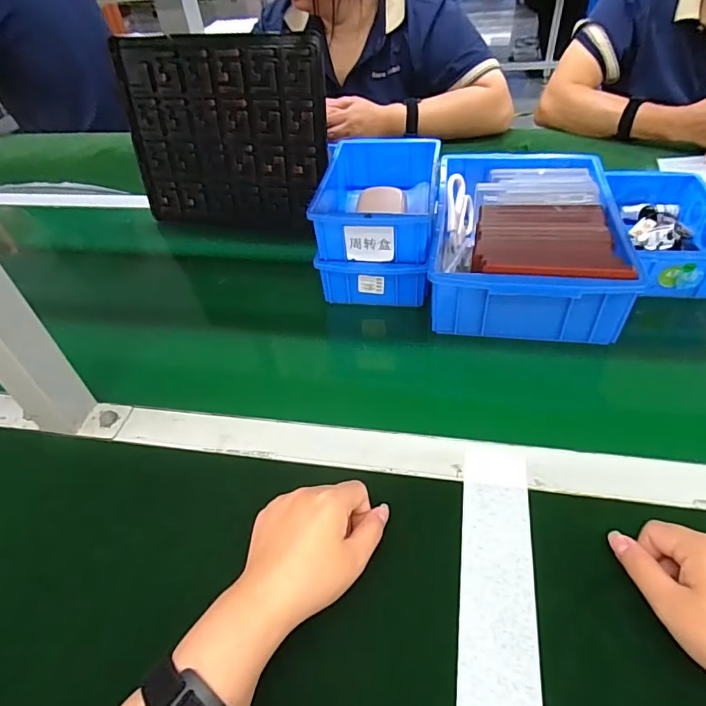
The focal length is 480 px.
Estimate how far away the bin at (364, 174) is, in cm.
58.6
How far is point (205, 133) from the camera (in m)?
0.674
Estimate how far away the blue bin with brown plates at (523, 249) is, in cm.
58.8
